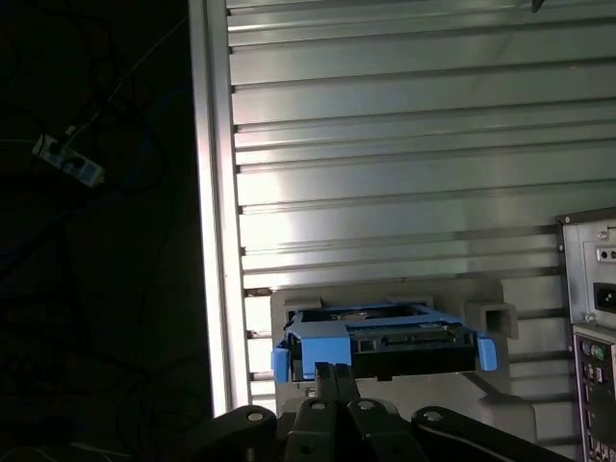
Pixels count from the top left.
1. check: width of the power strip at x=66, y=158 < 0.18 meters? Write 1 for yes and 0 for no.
1
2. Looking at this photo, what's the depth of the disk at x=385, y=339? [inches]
Approximately 8.2 inches.
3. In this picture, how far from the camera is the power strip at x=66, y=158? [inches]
Approximately 46.8 inches.
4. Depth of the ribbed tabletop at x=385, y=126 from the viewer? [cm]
Approximately 36.8 centimeters.
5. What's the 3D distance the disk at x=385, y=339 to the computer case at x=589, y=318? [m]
Approximately 0.250 meters.
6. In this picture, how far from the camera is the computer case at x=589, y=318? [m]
Approximately 0.339 meters.
